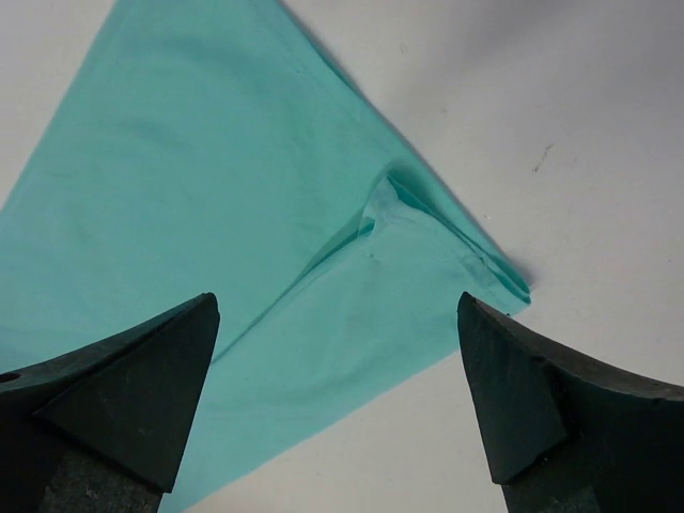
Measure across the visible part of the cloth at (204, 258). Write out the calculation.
Real span ≈ 32.3 cm
Endpoints: (64, 98), (342, 415)
Span in pixels = sqrt((342 - 64)^2 + (415 - 98)^2) = 422 px
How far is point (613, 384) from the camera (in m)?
0.073
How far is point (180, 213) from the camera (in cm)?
30.0
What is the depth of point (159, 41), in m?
0.243
